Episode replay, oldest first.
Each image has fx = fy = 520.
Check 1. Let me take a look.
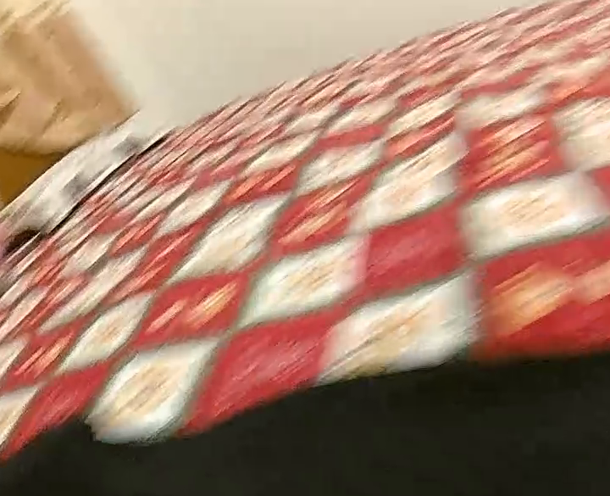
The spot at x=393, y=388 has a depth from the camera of 22 cm.
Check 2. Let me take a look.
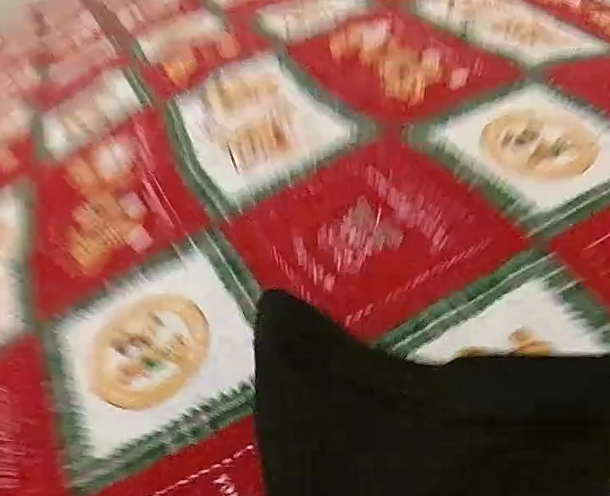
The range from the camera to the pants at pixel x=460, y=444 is 13 cm.
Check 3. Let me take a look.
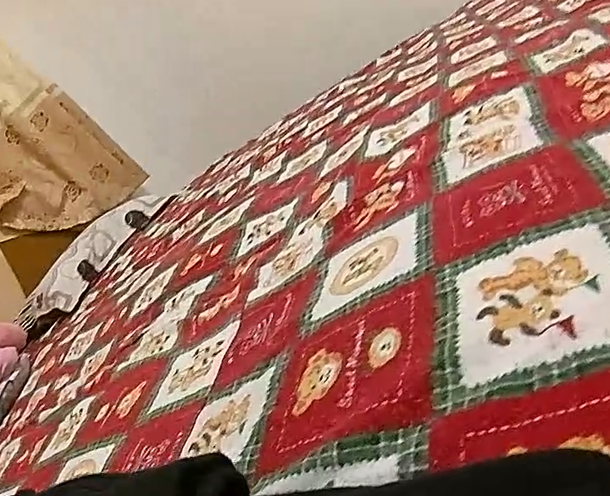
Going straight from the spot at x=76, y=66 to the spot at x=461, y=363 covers 253 cm.
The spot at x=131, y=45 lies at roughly 228 cm from the camera.
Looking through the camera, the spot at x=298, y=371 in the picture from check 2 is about 16 cm away.
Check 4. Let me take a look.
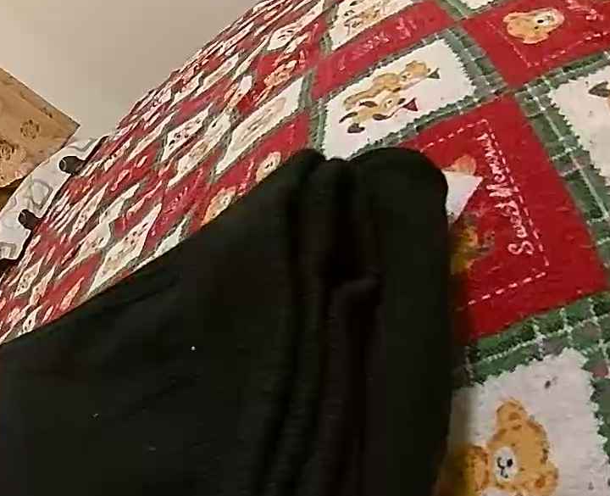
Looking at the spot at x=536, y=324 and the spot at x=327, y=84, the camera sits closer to the spot at x=536, y=324.
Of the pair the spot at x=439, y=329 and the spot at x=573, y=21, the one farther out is the spot at x=573, y=21.
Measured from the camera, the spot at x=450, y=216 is 16 cm away.
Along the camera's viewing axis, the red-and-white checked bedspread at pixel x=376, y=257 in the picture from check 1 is 36 cm out.
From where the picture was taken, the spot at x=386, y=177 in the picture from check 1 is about 50 cm away.
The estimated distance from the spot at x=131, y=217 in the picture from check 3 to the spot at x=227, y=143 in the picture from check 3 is 104 cm.
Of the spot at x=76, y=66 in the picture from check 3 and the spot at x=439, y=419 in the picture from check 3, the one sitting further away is the spot at x=76, y=66 in the picture from check 3.
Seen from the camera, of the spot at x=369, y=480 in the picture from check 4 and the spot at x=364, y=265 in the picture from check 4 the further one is the spot at x=364, y=265 in the picture from check 4.
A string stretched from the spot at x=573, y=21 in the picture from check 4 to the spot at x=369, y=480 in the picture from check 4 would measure 20 cm.
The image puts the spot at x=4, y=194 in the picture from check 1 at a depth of 136 cm.
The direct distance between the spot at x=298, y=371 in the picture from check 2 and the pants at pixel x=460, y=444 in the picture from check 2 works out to 6 cm.
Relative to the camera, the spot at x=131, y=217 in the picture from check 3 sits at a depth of 148 cm.
